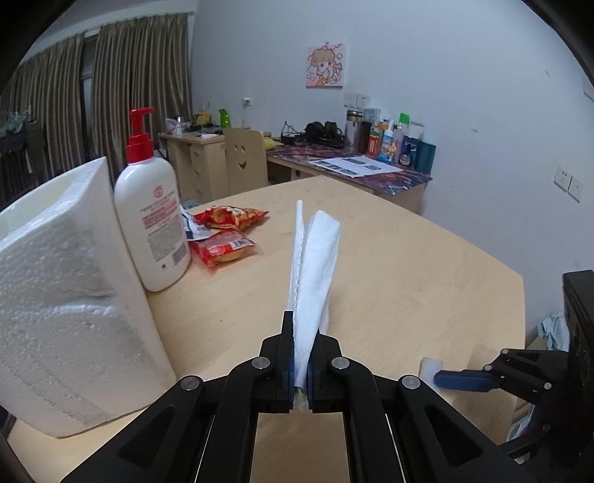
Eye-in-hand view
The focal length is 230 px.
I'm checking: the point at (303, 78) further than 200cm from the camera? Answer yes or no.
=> no
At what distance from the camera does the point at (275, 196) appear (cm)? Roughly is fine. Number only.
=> 47
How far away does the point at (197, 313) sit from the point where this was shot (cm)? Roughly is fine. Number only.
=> 21
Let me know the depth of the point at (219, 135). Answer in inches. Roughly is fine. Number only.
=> 57
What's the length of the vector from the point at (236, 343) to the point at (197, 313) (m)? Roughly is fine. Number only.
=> 0.06
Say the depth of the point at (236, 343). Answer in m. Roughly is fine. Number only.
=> 0.19
